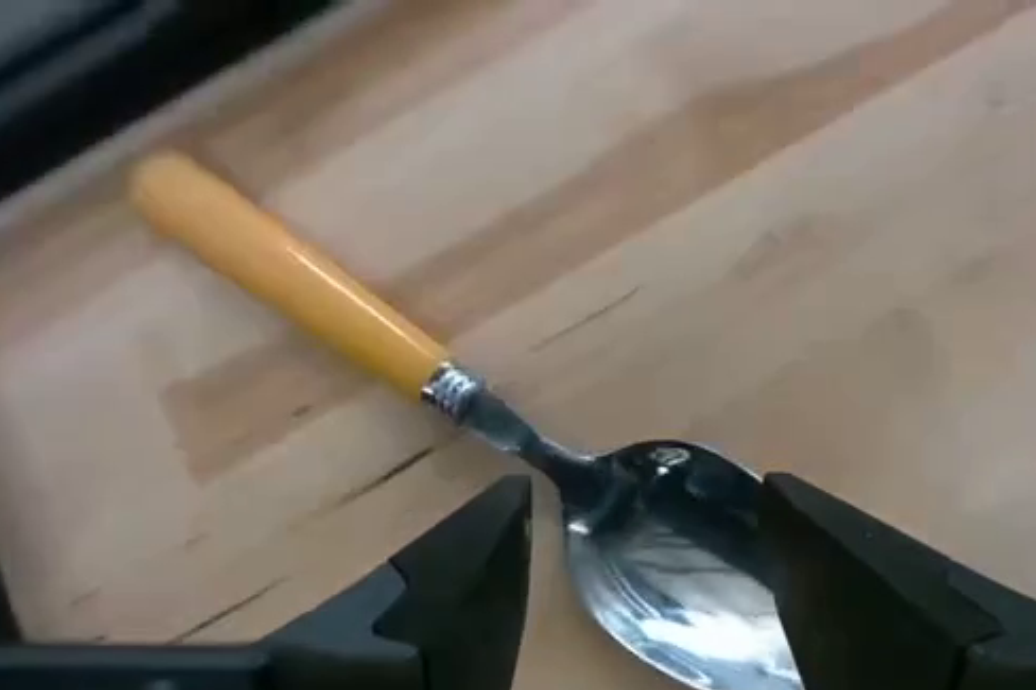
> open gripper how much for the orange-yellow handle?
1.5 cm
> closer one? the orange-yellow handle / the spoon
The spoon
